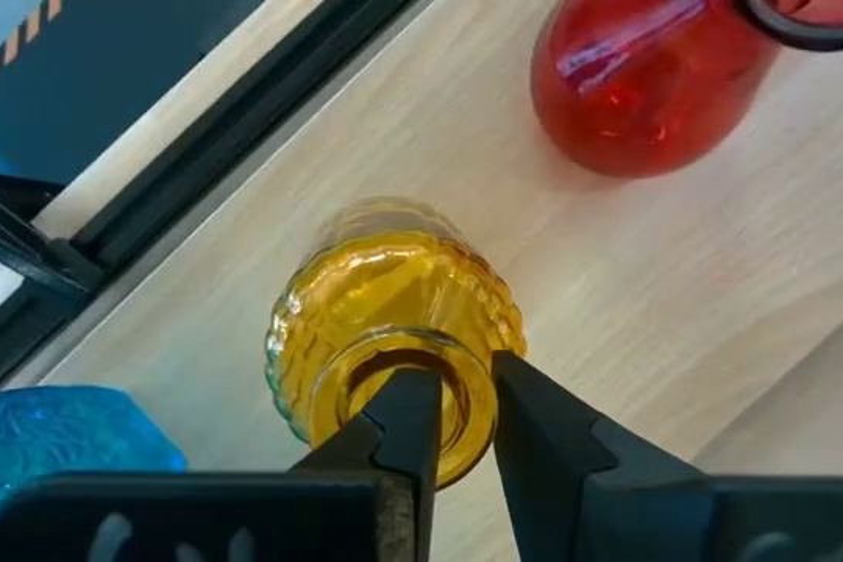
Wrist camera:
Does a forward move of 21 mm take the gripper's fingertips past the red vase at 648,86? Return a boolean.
False
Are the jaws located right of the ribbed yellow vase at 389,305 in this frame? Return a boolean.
True
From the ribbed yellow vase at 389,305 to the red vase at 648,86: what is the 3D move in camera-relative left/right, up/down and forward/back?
Right by 67 mm / up by 57 mm / forward by 30 mm
